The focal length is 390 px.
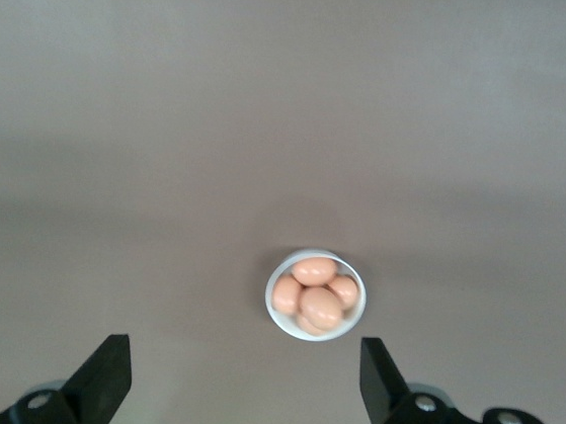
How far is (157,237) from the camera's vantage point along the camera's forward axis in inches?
19.95

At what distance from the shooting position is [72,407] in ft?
0.367

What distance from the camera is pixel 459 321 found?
1.780 feet

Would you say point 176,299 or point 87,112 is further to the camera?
point 176,299

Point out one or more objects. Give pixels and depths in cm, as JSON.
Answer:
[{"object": "white bowl", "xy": [271, 302], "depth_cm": 48.8}]

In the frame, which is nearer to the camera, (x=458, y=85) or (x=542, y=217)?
(x=458, y=85)

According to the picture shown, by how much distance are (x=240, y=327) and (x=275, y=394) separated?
0.124m

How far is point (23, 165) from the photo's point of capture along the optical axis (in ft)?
1.568

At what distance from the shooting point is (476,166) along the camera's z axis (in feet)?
1.567

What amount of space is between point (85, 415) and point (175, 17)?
0.422 m

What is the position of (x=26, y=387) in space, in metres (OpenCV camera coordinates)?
(-0.384, 0.262, 0.579)

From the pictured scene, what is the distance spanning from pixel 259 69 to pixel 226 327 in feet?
1.130

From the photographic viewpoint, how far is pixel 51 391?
0.110 metres

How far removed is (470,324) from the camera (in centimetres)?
54.4

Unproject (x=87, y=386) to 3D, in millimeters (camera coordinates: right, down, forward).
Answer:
(-58, 52, 115)

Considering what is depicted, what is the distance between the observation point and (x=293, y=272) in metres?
0.482

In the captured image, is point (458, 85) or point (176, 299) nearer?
point (458, 85)

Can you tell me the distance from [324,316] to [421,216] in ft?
0.582
